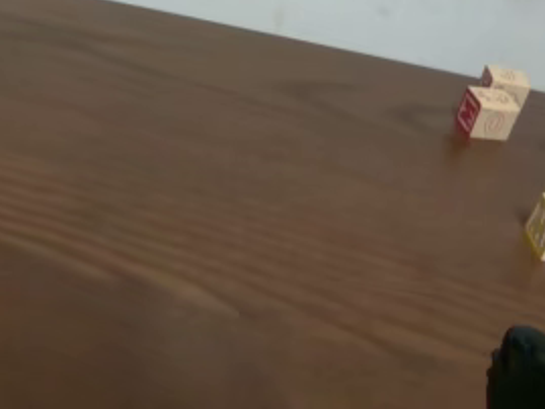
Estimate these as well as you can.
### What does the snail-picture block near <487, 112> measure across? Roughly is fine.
4 cm.

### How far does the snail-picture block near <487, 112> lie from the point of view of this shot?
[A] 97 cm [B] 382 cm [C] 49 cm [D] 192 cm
C

